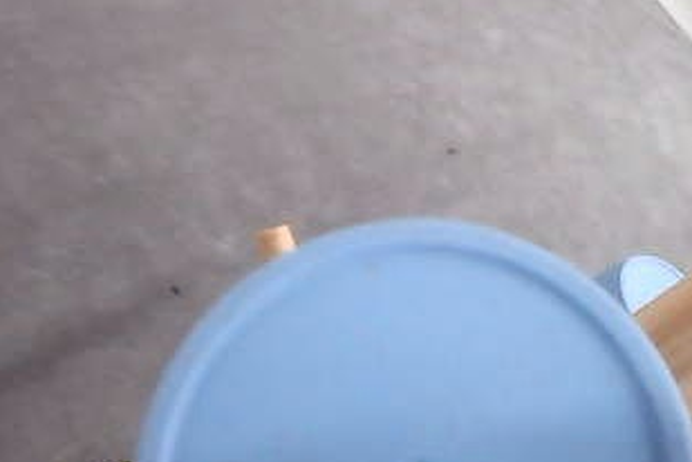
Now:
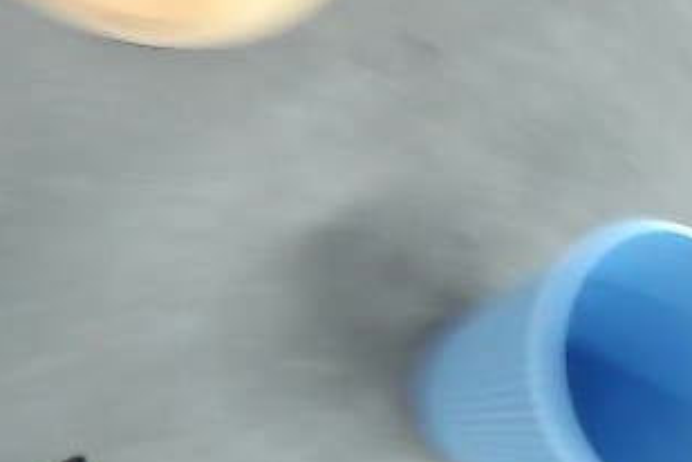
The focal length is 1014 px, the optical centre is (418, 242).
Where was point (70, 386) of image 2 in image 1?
out of view
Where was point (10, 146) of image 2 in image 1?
out of view
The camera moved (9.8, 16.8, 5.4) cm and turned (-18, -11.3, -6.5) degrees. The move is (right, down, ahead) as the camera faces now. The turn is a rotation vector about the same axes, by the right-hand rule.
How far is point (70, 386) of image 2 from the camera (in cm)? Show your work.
Match in image 1: out of view, so can't triangulate
Depth ≈ 31.6 cm
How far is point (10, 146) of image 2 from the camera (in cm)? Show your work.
Match in image 1: out of view, so can't triangulate
Depth ≈ 32.5 cm
